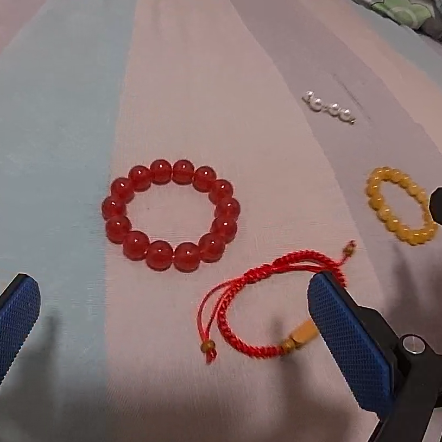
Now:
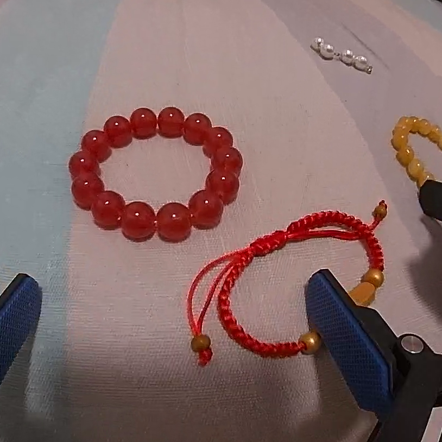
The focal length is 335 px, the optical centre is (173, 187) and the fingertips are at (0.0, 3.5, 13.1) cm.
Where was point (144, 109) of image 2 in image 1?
[161, 160]
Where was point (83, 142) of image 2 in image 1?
[112, 187]
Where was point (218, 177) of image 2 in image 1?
[221, 222]
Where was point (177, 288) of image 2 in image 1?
[189, 306]
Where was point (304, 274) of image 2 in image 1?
[285, 297]
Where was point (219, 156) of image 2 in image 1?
[222, 204]
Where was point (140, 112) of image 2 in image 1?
[158, 162]
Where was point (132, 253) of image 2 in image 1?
[154, 280]
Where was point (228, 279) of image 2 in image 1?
[226, 299]
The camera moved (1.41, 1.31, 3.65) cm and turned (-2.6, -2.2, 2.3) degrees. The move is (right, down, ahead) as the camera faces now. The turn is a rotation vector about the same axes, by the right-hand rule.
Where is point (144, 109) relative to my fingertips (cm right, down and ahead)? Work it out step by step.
Same point in image 1: (161, 160)
Lens distortion: small
With the camera's turn undone = (161, 160) rotated by (2.6, 2.2, -2.3) degrees = (172, 145)
Parallax in y = 145 - 109 = 36 px
Pixels from centre = 145 - 187 = -42 px
Depth = (focal length * move down - pixels from centre * move ahead) / parallax = (335 * 1.31 - (-42) * 3.65) / 36 = (438.85 - (-153.3)) / 36 = 592.15 / 36 = 16.4 cm
Right of the camera = (x - centre x) * depth / focal length = (144 - 173) * 16.4 / 335 = -1.4 cm
Down from the camera = (y - centre y) * depth / focal length = (109 - 187) * 16.4 / 335 = -3.8 cm
From the fingertips = (right, down, depth) - fingertips = (-1.4, -3.8, 16.4) - (0.0, 3.5, 13.1) = (-1.4, -7.3, 3.3) cm
Would the fingertips close on that exact spot? no
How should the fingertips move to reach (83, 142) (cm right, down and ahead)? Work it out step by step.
Same point in image 1: (112, 187)
Lens distortion: small
With the camera's turn undone = (112, 187) rotated by (2.6, 2.2, -2.3) degrees = (125, 174)
Parallax in x = 125 - 83 = 42 px
Pixels from centre = 125 - 173 = -48 px
Depth = (focal length * move right - pixels from centre * move ahead) / parallax = (335 * 1.41 - (-48) * 3.65) / 42 = (472.35 - (-175.2)) / 42 = 647.55 / 42 = 15.4 cm
Right of the camera = (x - centre x) * depth / focal length = (83 - 173) * 15.4 / 335 = -4.1 cm
Down from the camera = (y - centre y) * depth / focal length = (142 - 187) * 15.4 / 335 = -2.1 cm
From the fingertips = (right, down, depth) - fingertips = (-4.1, -2.1, 15.4) - (0.0, 3.5, 13.1) = (-4.1, -5.6, 2.3) cm
Would the fingertips close on that exact spot? no
